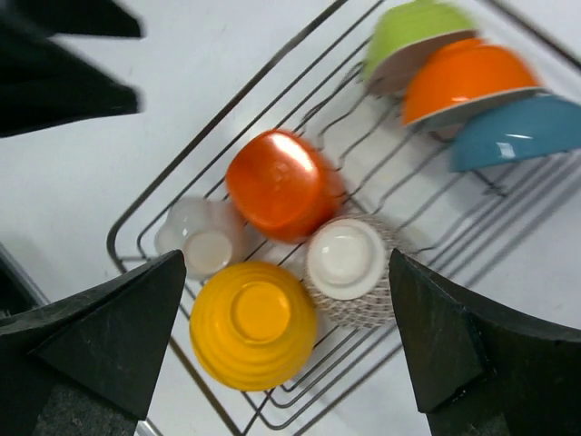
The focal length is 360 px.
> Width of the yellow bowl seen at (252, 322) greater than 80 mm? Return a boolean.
true
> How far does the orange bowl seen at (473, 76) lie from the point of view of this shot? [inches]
I'd estimate 10.5 in.
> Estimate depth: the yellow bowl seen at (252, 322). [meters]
Looks like 0.312 m.
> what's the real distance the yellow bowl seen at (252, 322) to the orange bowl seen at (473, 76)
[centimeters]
It's about 26.6 cm.
